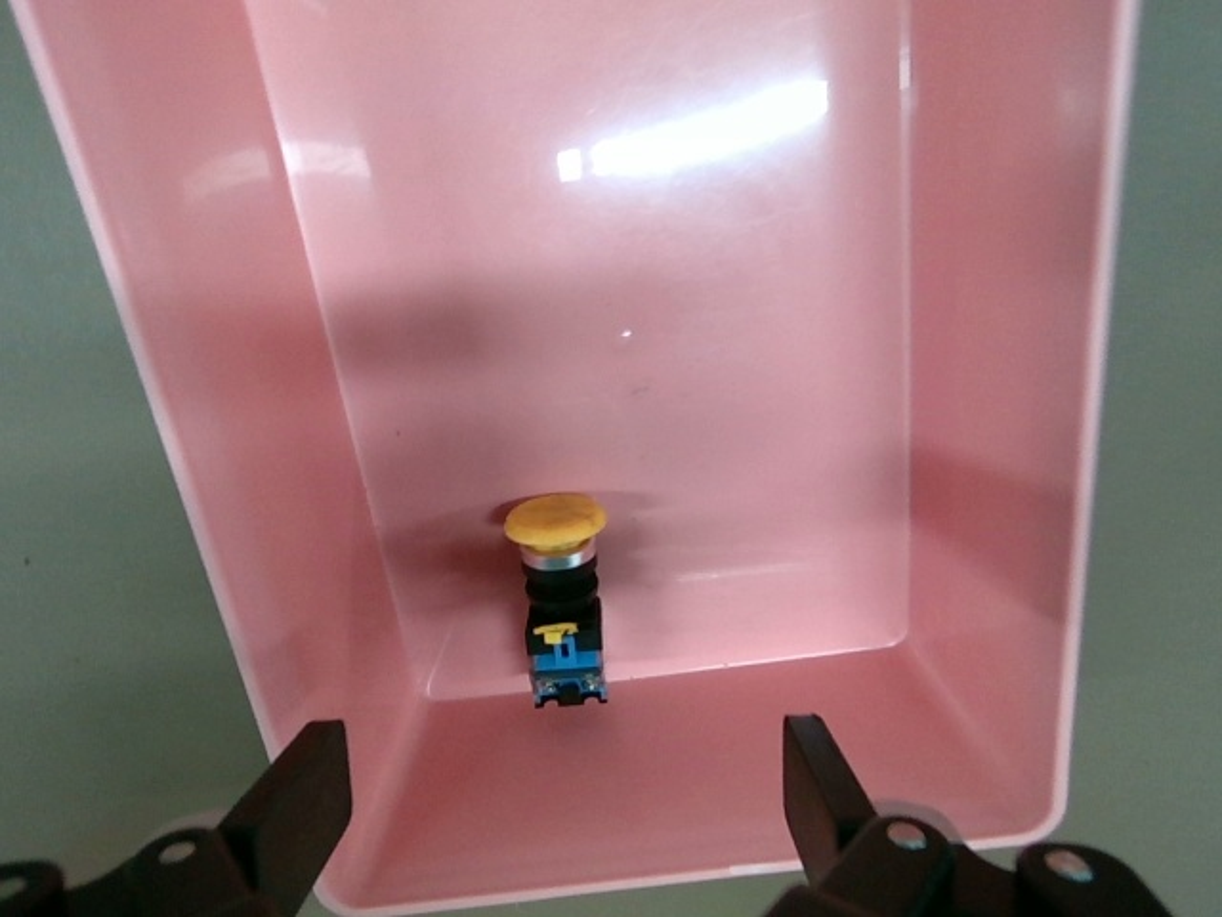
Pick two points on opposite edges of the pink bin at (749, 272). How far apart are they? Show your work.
Physical size ≈ 24.3 cm
Opposite edges: (170, 456), (1093, 456)
Apparent size = 1093 - 170 = 923 px
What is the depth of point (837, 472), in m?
0.30
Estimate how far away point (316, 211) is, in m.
0.26
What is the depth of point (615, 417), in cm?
28.8
